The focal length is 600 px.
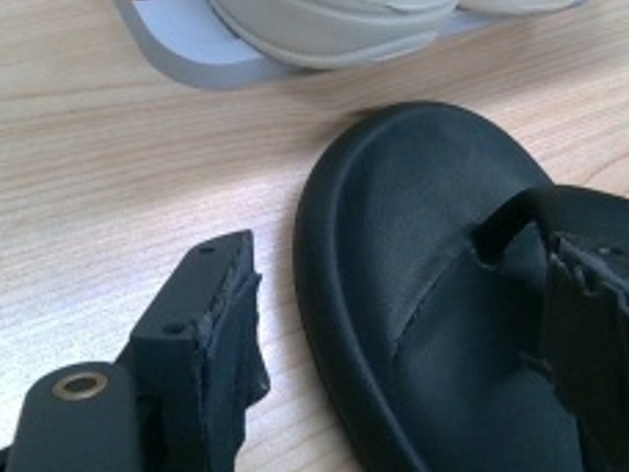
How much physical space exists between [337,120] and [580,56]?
0.464 ft

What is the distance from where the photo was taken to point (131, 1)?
19.9cm

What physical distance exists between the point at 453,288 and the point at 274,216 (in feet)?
0.198

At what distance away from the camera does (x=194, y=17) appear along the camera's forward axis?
204 millimetres

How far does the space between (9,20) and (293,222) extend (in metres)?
0.108

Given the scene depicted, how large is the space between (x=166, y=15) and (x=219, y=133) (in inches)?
1.66

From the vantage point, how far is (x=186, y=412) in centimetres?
7.5

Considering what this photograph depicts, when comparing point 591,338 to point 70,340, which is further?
point 70,340

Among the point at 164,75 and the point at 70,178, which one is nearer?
the point at 70,178

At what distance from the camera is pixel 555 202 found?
16.9 centimetres

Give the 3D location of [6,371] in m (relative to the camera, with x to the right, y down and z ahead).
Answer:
(-0.075, 0.033, 0.148)

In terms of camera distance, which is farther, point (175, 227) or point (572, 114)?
point (572, 114)

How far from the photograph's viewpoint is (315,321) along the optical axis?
0.553 ft

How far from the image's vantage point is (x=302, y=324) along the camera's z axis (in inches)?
7.00

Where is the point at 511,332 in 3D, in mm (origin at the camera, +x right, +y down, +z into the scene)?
(61, 30, 181)

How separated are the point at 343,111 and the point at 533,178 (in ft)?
0.238

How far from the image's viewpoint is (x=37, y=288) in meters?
0.160

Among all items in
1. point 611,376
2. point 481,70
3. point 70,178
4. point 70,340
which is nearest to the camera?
point 611,376

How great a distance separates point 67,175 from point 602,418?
5.99 inches

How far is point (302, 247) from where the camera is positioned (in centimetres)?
17.7

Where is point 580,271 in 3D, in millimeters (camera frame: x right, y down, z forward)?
(42, 6, 93)

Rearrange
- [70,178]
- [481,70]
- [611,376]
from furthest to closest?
[481,70], [70,178], [611,376]

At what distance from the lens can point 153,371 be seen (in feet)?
0.243
